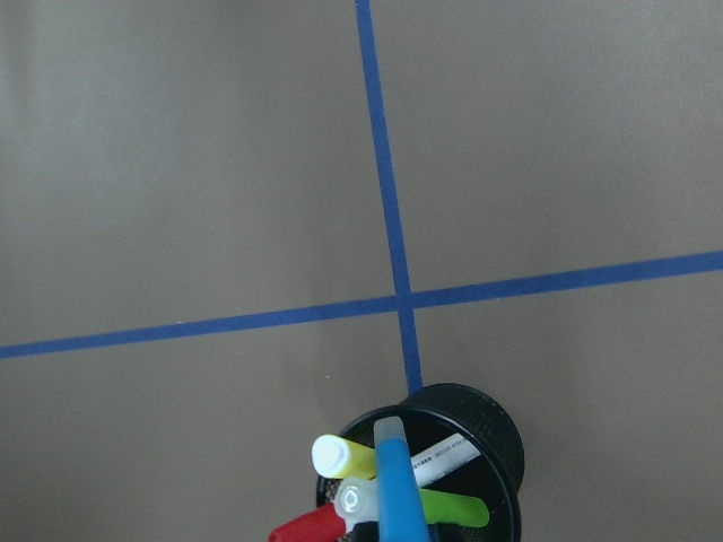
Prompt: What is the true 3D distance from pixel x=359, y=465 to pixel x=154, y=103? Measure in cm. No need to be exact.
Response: roughly 34 cm

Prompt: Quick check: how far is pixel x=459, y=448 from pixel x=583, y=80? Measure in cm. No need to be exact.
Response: roughly 22 cm

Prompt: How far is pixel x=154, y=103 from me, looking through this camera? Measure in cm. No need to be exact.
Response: roughly 41 cm

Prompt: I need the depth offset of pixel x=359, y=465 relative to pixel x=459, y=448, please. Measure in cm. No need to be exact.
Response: roughly -4 cm

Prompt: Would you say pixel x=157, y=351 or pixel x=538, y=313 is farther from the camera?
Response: pixel x=157, y=351

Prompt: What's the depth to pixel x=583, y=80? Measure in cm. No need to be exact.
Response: roughly 30 cm

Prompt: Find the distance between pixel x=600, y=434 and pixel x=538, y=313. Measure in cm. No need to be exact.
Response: roughly 7 cm

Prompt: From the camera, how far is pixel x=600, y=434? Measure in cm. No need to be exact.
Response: roughly 29 cm

